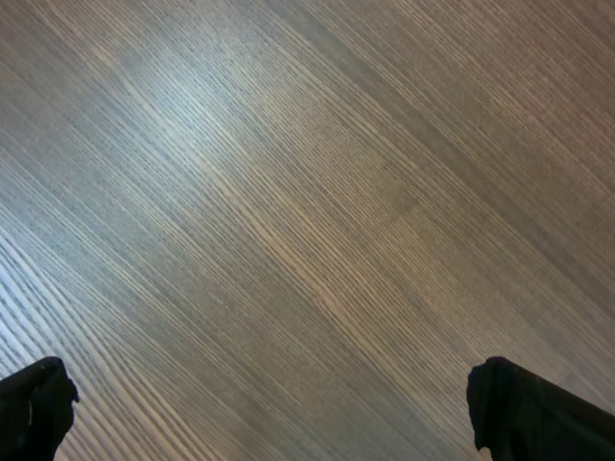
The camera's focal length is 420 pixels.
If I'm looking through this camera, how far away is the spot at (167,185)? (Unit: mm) Looks like 286 mm.
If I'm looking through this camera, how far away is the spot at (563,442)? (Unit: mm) Looks like 72 mm.
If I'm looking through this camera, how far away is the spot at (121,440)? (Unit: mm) Looks like 281 mm.
